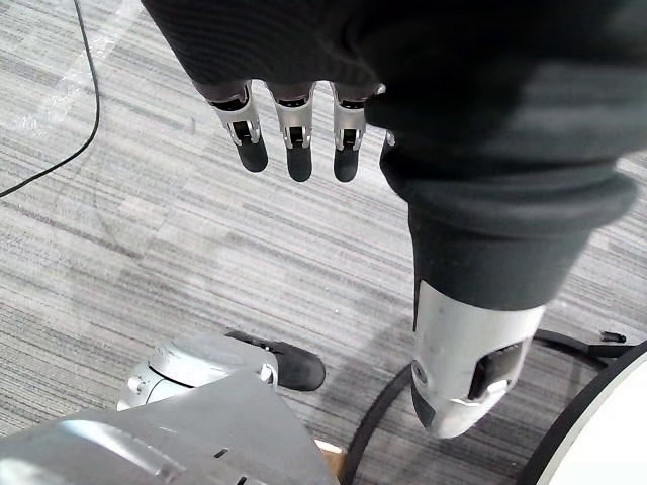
Q1. What distance separates the spot at <183, 204> from the camera?
A1. 585 mm

Q2. Can you tell if the spot at <299, 135> is closer to the camera than the spot at <120, 127>?
A2. yes

Q3. Determine the distance from the spot at <297, 154> to the spot at <34, 257>.
A3. 607 mm

Q4. Find the depth of the spot at <297, 154>.
A4. 191 mm

Q5. ok so the spot at <285, 66> and the spot at <34, 257>, which one is further away from the camera in this shot
A5. the spot at <34, 257>

